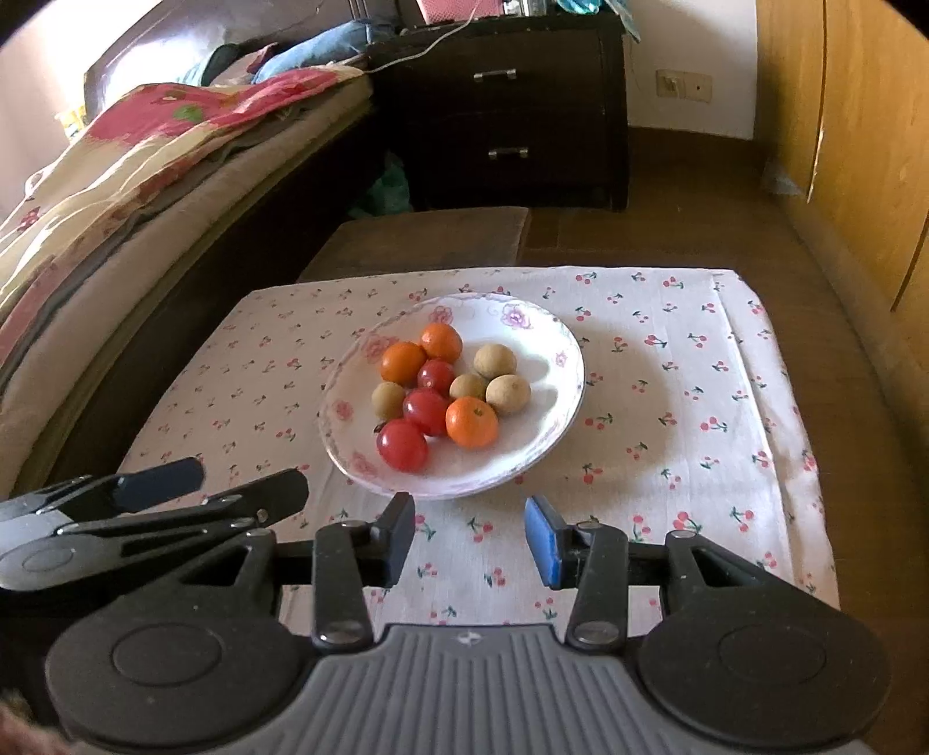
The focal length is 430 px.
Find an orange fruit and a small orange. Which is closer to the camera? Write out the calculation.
Orange fruit: at (469, 417), depth: about 27.1 cm
Small orange: at (401, 363), depth: about 31.6 cm
Compare the depths: 27.1 < 31.6
Closer: orange fruit
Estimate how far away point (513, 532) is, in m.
0.249
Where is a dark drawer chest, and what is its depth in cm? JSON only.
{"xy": [514, 108], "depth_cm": 80.2}
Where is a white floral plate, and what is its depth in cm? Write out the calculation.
Location: (550, 360)
Opposite edges: (331, 458), (573, 336)
Size in pixels = sqrt((573 - 331)^2 + (458 - 336)^2) = 271 px
Actual size: about 18.5 cm
Distance = focal length * actual size / size in pixels = 430 * 18.5 / 271 = 29.4 cm
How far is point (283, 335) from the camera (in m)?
0.426
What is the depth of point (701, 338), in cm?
31.3
